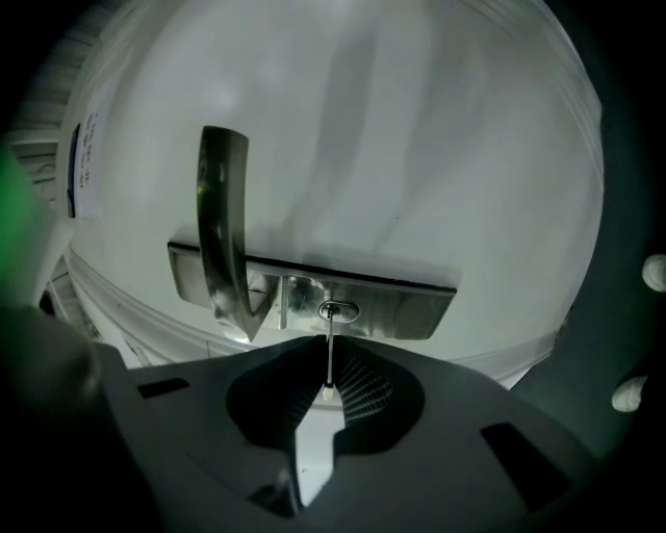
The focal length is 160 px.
Depth-wise, the point at (232, 295) or the point at (219, 328): which comes first?
The point at (232, 295).
How far away does the point at (367, 181) sit from the point where this was shot?
11.5 centimetres.
What is the distance between the camera and the point at (361, 252)?
13.6 centimetres.
In this image, which is closer: the point at (330, 126) or the point at (267, 311)?
The point at (330, 126).
Looking at this photo, what's the depth of the point at (267, 275)?
13.0 centimetres.
how far is it the point at (267, 311) to the point at (330, 126)
16.4 centimetres.
